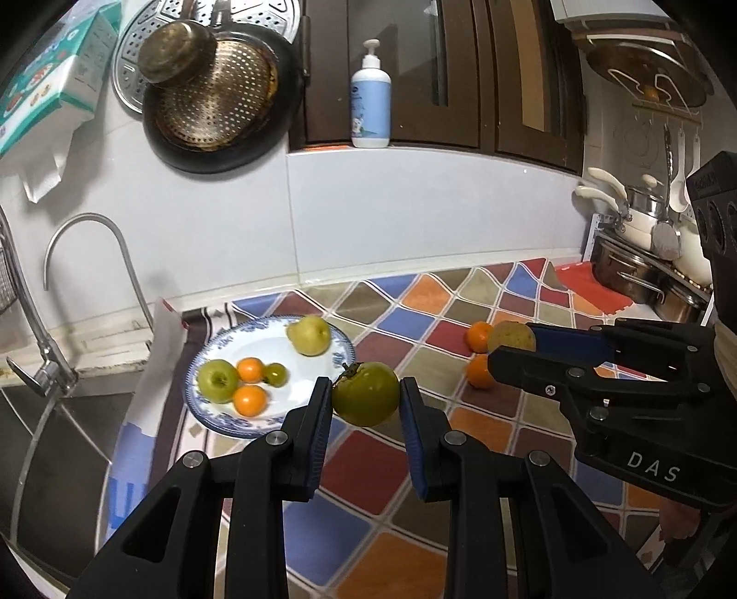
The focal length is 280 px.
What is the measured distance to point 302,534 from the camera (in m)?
0.17

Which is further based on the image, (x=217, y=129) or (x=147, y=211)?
(x=147, y=211)

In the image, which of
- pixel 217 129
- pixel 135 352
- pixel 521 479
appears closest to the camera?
pixel 521 479

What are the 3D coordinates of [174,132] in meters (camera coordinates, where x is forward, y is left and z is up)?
(0.240, 0.239, 0.226)

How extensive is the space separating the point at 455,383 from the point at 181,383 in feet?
1.14

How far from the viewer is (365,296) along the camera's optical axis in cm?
44.8

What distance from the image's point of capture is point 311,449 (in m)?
0.08

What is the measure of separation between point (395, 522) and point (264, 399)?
0.584ft

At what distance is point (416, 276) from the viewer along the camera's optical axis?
0.46 meters

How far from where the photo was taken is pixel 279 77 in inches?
9.68

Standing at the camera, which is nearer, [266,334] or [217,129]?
[217,129]

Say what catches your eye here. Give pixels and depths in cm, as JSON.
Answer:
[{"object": "green persimmon", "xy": [366, 394], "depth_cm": 11.1}, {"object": "blue-and-white plate", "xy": [221, 422], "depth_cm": 25.1}, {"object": "small green fruit", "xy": [277, 373], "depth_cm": 30.5}, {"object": "yellow-green pear", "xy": [310, 335], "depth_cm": 33.7}, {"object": "green apple", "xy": [218, 380], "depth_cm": 27.0}]

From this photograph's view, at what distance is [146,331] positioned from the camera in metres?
0.38

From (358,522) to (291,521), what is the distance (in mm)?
55

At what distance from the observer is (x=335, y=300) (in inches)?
17.38

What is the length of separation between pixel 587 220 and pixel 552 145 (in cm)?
22.7

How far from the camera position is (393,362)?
349 millimetres

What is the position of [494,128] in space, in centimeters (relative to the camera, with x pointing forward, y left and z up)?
(45.2, -26.8, 38.3)
